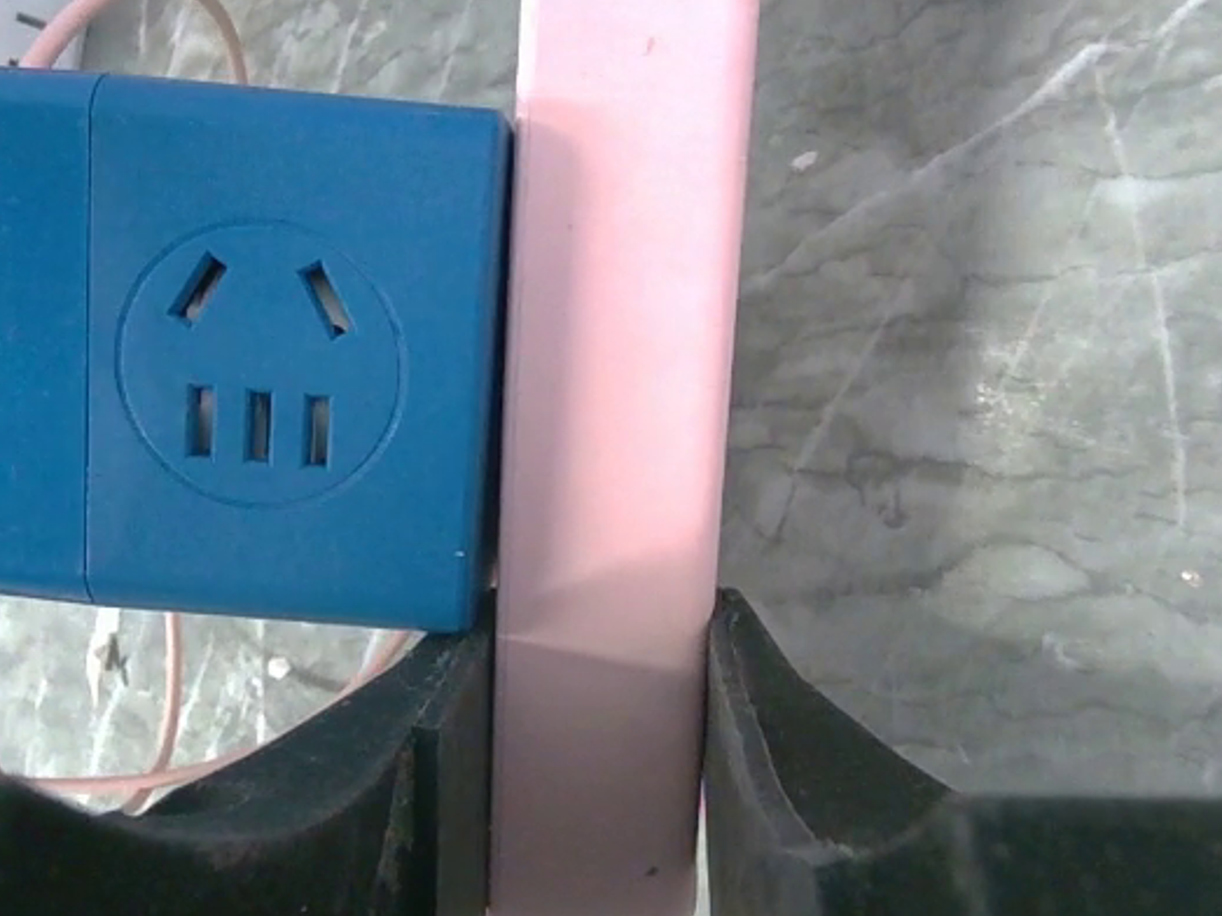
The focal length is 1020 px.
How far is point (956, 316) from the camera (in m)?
0.155
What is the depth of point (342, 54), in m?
0.235
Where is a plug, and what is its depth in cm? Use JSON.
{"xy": [232, 241], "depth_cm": 10.9}
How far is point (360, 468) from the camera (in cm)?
11.2
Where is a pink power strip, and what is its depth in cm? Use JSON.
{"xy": [639, 5], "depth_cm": 11.2}
